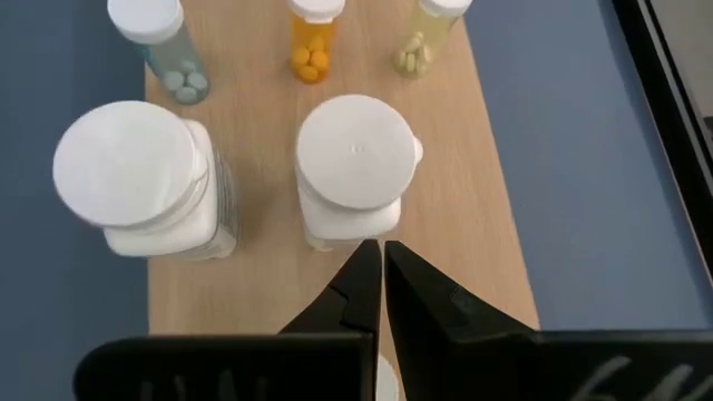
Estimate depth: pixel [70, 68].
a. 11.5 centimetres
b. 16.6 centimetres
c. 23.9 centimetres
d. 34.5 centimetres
c
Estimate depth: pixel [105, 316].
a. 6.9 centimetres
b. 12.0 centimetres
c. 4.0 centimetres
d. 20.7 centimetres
d
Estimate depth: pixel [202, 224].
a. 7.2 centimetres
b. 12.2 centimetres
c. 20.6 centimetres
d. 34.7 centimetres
b
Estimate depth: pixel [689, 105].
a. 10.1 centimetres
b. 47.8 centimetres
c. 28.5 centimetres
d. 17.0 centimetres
c
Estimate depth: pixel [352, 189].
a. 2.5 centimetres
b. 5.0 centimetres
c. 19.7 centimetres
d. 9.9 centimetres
d
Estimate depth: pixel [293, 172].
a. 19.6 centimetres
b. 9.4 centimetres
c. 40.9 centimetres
a
